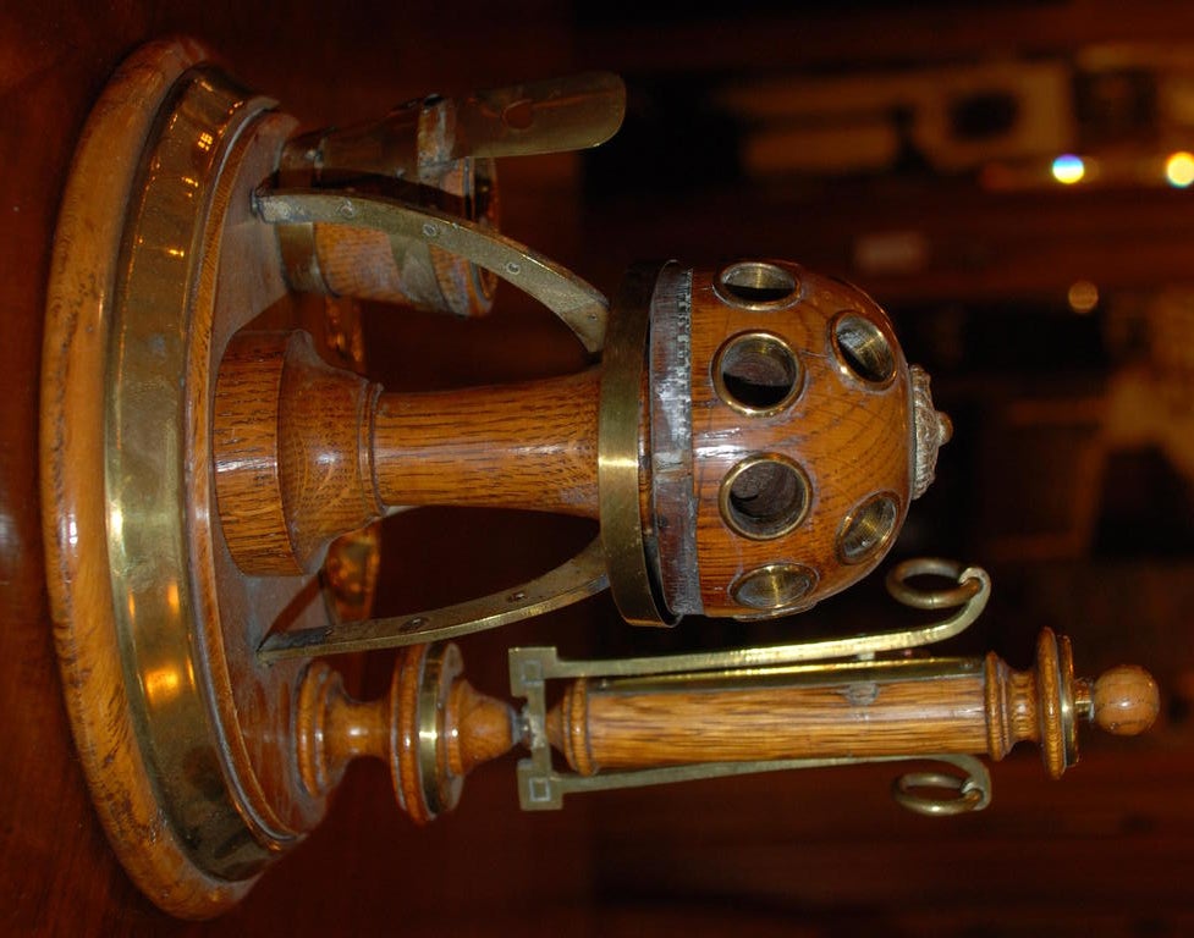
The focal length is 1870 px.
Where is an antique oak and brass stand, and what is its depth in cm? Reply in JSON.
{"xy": [315, 459], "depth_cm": 43.9}
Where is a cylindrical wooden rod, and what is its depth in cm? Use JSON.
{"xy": [846, 713], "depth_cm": 46.3}
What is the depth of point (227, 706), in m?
0.43
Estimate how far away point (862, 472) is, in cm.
41.4
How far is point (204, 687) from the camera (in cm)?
42.8
